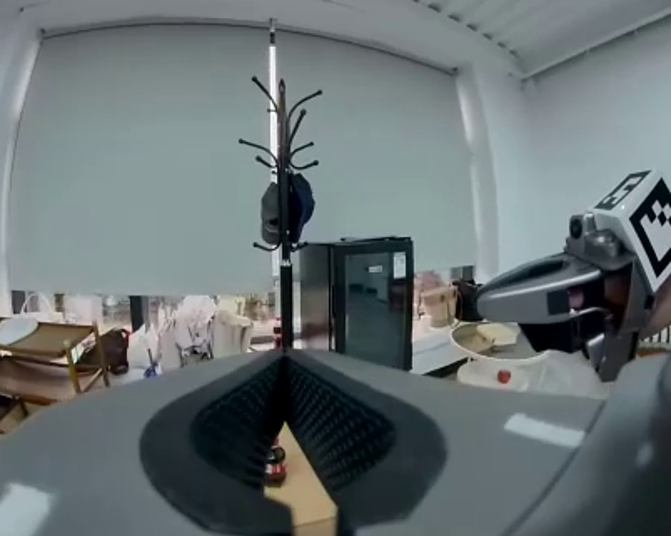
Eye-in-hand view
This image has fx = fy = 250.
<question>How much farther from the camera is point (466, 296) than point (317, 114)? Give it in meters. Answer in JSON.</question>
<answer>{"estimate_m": 0.44}</answer>
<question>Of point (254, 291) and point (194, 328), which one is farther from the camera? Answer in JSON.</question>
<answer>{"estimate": "point (254, 291)"}</answer>
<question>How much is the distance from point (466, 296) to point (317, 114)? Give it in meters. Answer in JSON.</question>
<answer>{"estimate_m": 1.70}</answer>
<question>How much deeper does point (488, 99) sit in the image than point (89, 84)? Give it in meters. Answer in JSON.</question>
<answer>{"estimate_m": 1.06}</answer>
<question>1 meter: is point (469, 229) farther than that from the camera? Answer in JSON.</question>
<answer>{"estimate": true}</answer>
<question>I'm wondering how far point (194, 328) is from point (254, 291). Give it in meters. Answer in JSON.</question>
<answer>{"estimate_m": 0.40}</answer>
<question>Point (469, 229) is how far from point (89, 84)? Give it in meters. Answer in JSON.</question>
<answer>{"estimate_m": 3.07}</answer>
